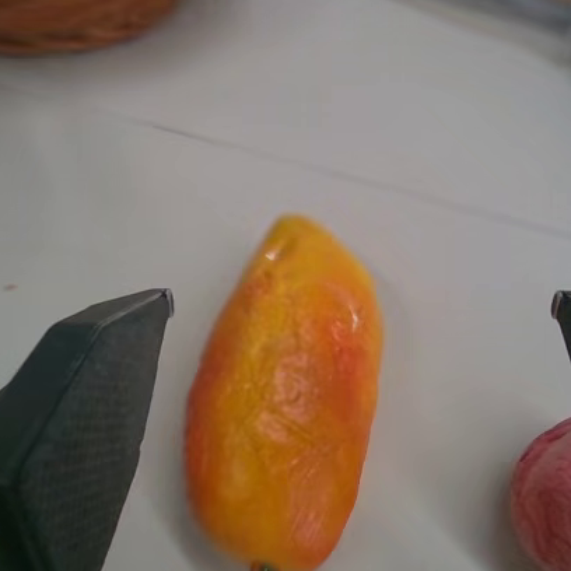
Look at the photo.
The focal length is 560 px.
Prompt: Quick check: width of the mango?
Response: I'd put it at 5.2 cm.

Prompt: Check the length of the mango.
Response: Somewhere around 10.6 cm.

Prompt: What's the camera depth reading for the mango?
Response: The depth is 14.5 cm.

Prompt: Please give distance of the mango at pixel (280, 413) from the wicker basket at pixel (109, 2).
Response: roughly 20.3 cm

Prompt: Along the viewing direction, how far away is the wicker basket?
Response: Estimated at 24.5 cm.

